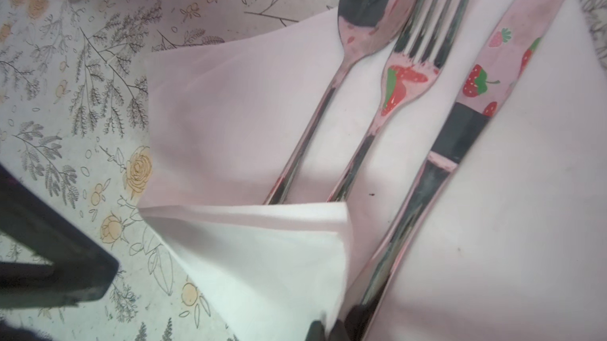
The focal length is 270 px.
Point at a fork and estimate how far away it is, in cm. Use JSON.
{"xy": [411, 75], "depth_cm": 11.5}
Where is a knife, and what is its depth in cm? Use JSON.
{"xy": [506, 53], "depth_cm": 10.4}
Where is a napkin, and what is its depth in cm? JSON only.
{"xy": [519, 334], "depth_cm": 8.9}
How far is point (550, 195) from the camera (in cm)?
9.2
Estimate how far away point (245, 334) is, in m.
0.119
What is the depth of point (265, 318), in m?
0.116
